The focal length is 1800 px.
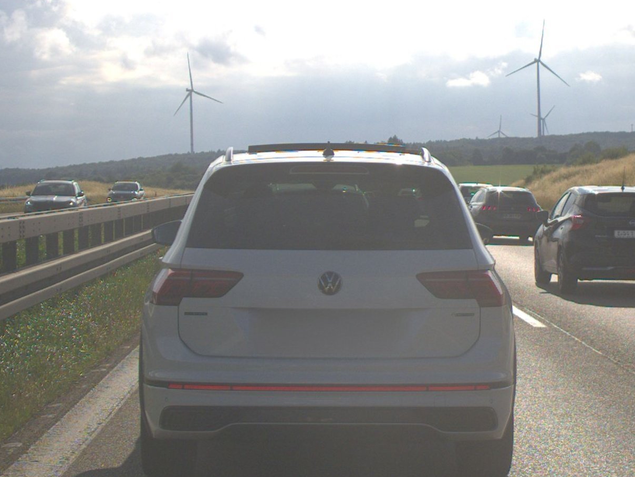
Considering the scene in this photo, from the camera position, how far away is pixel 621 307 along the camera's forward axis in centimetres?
2127

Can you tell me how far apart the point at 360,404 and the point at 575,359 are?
7620mm

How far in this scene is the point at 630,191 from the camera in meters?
23.4

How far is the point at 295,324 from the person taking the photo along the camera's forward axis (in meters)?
7.97

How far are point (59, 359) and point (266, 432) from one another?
534 cm

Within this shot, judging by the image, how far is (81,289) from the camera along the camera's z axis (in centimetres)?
1715

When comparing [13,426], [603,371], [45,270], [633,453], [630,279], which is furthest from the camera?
[630,279]

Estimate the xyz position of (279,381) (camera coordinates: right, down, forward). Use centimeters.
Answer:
(-17, 62, 791)

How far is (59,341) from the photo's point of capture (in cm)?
1378

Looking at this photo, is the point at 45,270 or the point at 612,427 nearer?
the point at 612,427

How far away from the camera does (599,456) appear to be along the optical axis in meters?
9.86

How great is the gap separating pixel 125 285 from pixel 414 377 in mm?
11048

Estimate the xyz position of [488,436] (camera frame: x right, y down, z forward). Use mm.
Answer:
(749, 858, 7876)

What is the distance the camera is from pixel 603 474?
9.22 m

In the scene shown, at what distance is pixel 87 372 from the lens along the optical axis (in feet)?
44.7

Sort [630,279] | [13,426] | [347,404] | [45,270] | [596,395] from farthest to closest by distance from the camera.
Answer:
[630,279] > [45,270] > [596,395] > [13,426] > [347,404]

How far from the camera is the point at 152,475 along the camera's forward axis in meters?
8.63

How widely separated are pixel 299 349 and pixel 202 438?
63 cm

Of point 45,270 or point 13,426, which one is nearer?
point 13,426

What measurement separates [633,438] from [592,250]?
12969 millimetres

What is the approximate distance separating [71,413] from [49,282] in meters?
3.68

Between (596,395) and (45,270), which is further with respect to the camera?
(45,270)

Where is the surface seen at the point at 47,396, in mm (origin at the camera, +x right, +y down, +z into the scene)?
(-1785, 1039, 11943)
